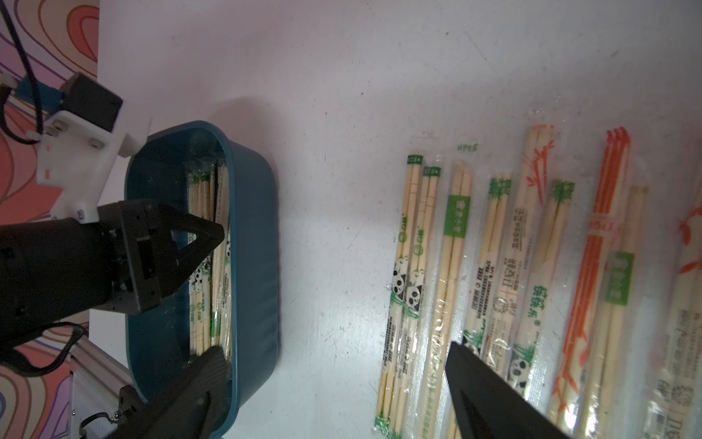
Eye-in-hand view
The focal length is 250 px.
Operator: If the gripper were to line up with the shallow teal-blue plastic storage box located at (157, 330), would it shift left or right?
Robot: Left
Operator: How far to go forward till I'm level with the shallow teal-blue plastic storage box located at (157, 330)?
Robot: 13.3 centimeters
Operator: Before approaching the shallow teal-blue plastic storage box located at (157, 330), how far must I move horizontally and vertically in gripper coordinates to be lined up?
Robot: 21.1 centimeters left, then 14.3 centimeters down
